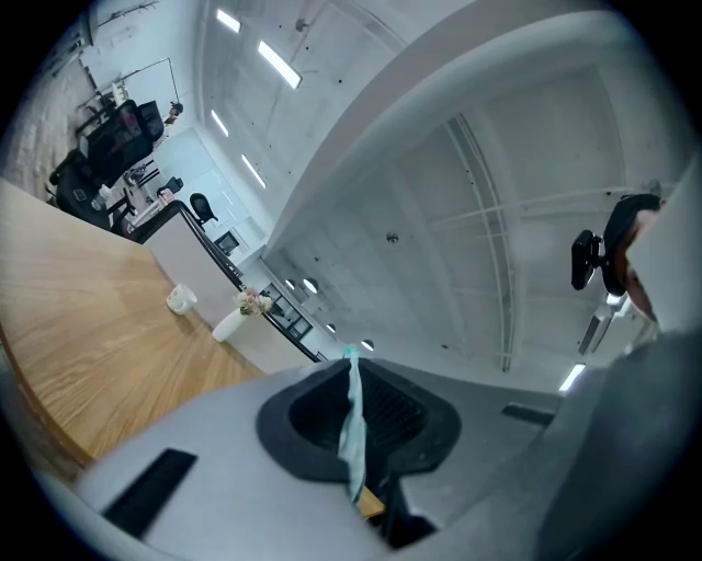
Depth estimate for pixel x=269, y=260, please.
Roughly 6.28 meters.
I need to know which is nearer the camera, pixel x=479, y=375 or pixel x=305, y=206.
Pixel x=305, y=206.
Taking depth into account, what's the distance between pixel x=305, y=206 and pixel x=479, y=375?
Roughly 5.52 meters.
